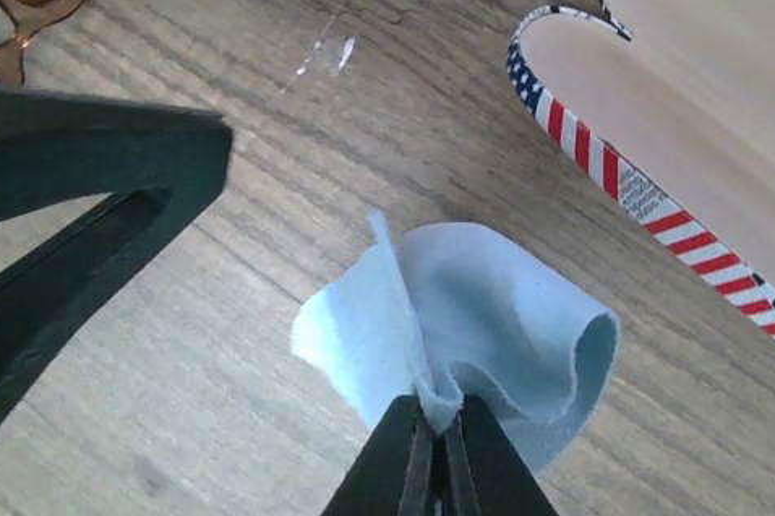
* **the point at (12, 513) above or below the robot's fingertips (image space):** below
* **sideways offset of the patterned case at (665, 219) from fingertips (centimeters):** right: 5.9
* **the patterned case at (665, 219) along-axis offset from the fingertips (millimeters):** 76
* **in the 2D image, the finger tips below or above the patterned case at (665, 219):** below
